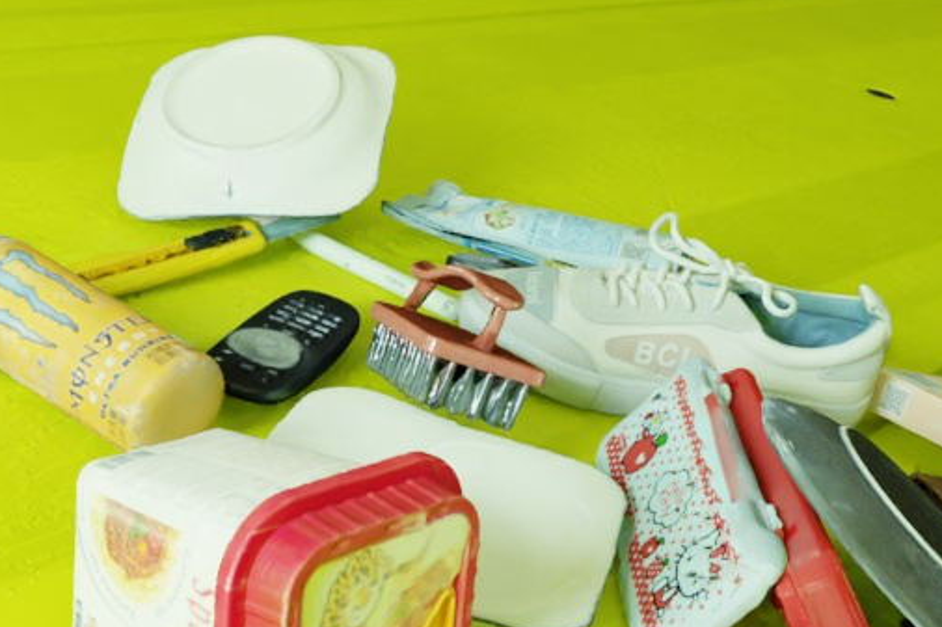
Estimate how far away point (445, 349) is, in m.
0.834
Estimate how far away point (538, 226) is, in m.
1.065
